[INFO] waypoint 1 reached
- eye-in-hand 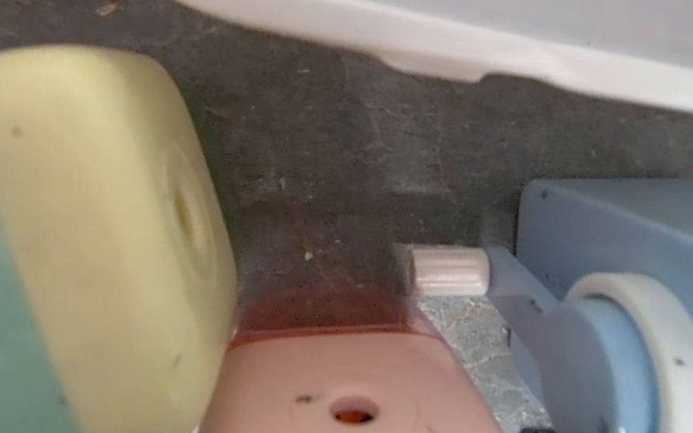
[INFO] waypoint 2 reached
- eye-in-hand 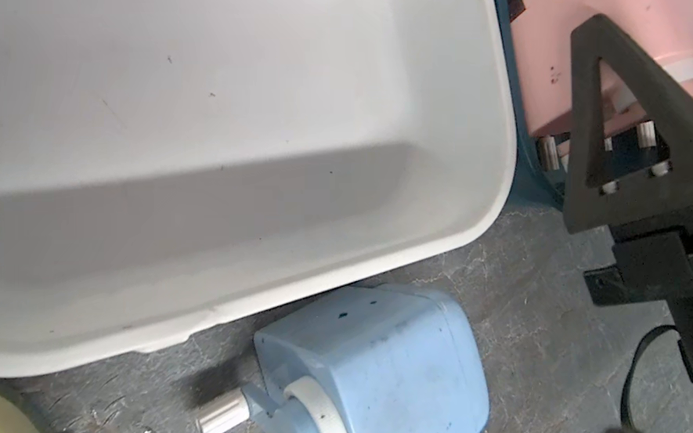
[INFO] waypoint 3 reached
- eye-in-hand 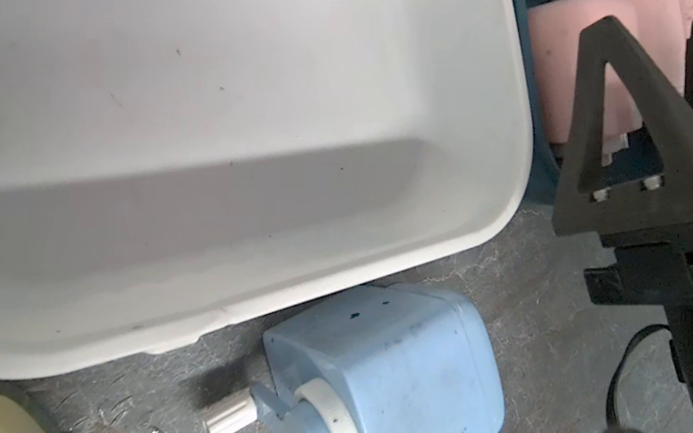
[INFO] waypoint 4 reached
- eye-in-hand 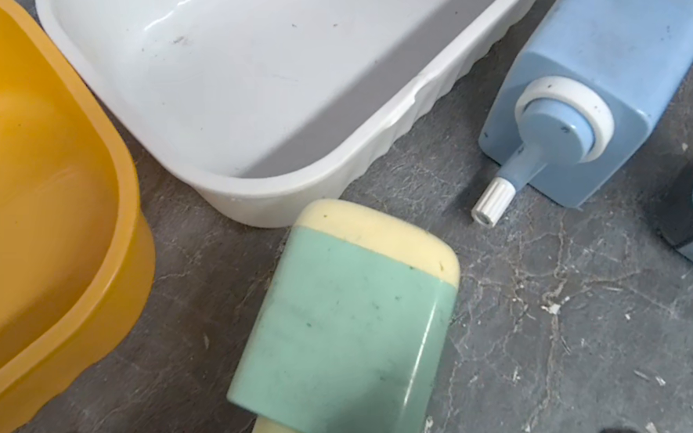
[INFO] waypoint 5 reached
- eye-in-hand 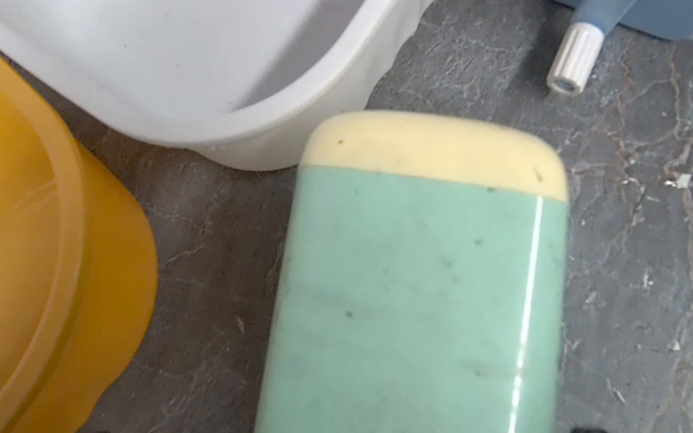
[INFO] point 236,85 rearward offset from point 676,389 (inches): 1.4
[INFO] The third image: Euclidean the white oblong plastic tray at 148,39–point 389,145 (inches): 5.0
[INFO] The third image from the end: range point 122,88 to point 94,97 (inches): 0.4
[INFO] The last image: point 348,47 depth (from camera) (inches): 4.9
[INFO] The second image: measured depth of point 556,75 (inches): 9.5
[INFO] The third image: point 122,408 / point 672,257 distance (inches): 8.2
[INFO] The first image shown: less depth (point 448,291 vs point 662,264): point 662,264
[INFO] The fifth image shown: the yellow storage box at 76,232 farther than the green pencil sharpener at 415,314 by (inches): 1.0
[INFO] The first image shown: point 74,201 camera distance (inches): 2.3
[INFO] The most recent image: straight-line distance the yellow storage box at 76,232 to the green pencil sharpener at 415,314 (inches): 3.2
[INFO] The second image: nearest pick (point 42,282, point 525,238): point 42,282
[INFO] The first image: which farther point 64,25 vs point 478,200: point 478,200
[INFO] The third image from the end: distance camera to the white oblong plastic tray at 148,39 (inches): 8.3
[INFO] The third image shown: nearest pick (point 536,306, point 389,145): point 389,145
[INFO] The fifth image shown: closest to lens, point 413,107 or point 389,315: point 389,315
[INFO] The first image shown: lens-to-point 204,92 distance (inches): 5.2
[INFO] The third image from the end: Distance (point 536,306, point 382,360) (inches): 7.3
